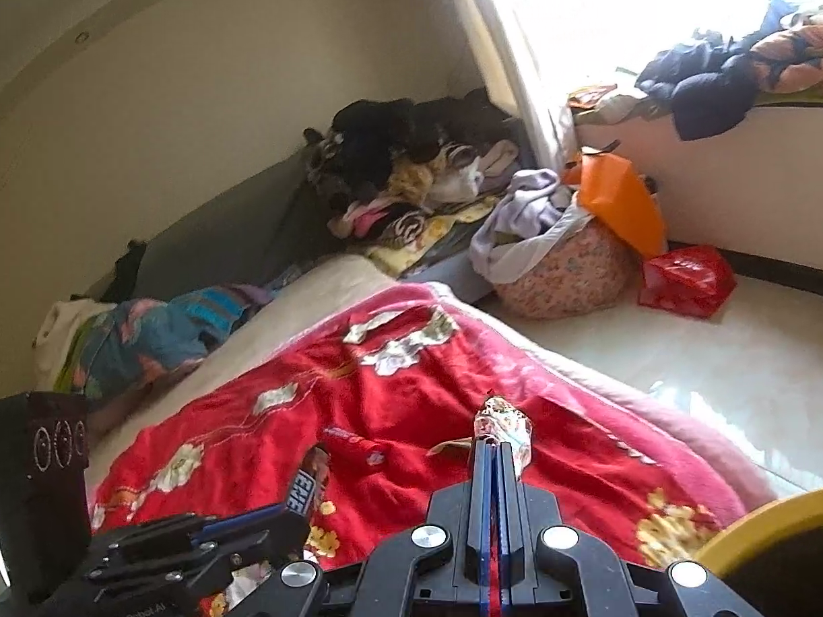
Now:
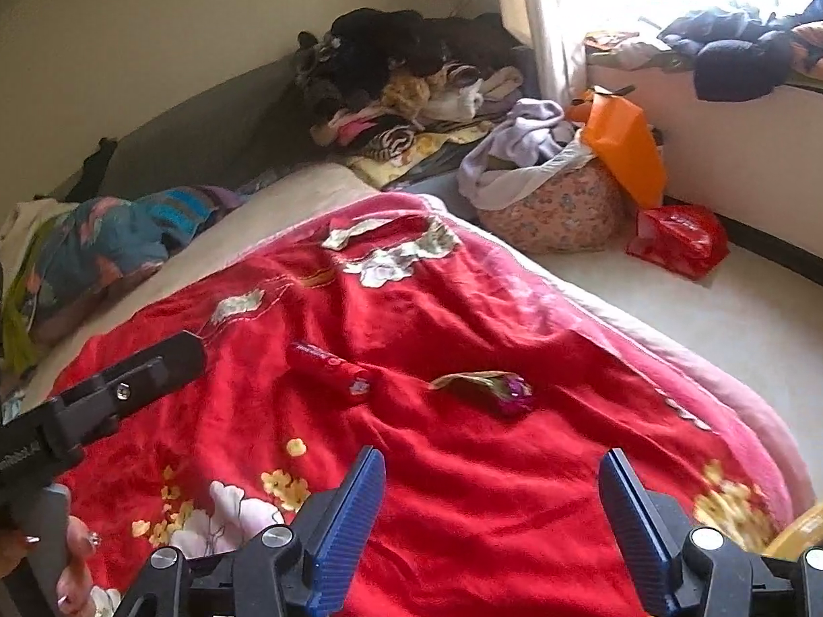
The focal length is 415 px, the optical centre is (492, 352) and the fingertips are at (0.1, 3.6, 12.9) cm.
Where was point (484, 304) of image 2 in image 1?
[471, 382]
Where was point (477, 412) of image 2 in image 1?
[465, 469]
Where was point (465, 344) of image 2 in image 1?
[456, 417]
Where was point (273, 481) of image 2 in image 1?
[310, 535]
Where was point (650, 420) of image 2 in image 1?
[604, 462]
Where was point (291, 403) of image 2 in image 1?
[323, 475]
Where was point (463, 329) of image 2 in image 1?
[455, 404]
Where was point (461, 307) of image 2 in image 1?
[454, 386]
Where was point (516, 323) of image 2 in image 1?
[498, 395]
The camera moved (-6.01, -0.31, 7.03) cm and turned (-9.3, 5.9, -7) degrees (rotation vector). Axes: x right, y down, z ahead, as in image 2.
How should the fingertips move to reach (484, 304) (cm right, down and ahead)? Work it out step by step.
In image 1: (471, 382)
Lens distortion: small
Corrected for the turn = (471, 382) rotated by (9.3, -5.9, 7) degrees = (428, 309)
Shift in x = 428 - 484 = -56 px
Pixels from centre = 428 - 492 = -64 px
Depth = (focal length * move right - pixels from centre * move ahead) / shift = (415 * (-6.01) - (-64) * 7.03) / (-56) = (-2494.15 - (-449.92)) / (-56) = -2044.23 / (-56) = 36.5 cm
Right of the camera = (x - centre x) * depth / focal length = (484 - 492) * 36.5 / 415 = -0.7 cm
Down from the camera = (y - centre y) * depth / focal length = (304 - 352) * 36.5 / 415 = -4.2 cm
From the fingertips = (right, down, depth) - fingertips = (-0.7, -4.2, 36.5) - (0.1, 3.6, 12.9) = (-0.8, -7.8, 23.6) cm
Is that point where the fingertips would close? no
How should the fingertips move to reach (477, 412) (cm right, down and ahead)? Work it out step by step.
In image 1: (465, 469)
Lens distortion: small
Corrected for the turn = (465, 469) rotated by (9.3, -5.9, 7) degrees = (413, 393)
Shift in x = 413 - 477 = -64 px
Pixels from centre = 413 - 492 = -79 px
Depth = (focal length * move right - pixels from centre * move ahead) / shift = (415 * (-6.01) - (-79) * 7.03) / (-64) = (-2494.15 - (-555.37)) / (-64) = -1938.78 / (-64) = 30.3 cm
Right of the camera = (x - centre x) * depth / focal length = (477 - 492) * 30.3 / 415 = -1.1 cm
Down from the camera = (y - centre y) * depth / focal length = (412 - 352) * 30.3 / 415 = 4.4 cm
From the fingertips = (right, down, depth) - fingertips = (-1.1, 4.4, 30.3) - (0.1, 3.6, 12.9) = (-1.2, 0.8, 17.4) cm
Is that point where the fingertips would close? no
